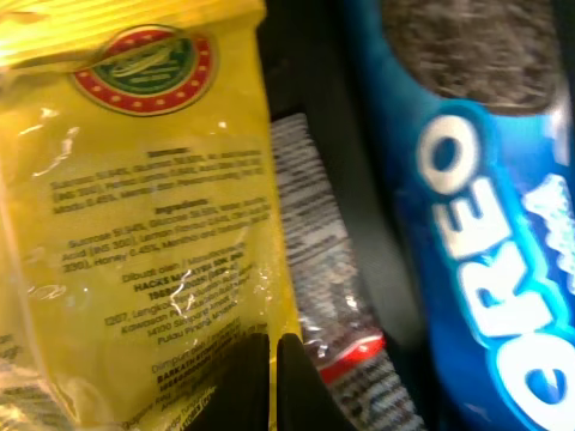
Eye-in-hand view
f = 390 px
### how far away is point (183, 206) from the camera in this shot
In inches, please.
It's 3.2 inches away.

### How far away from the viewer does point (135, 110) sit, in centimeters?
7.9 centimeters from the camera.

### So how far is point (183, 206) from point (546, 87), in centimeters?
8.1 centimeters or so.

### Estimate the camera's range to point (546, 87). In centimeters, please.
Around 8.5 centimeters.

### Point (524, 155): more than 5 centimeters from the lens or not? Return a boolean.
true

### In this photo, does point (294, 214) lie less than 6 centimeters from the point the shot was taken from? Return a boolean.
false

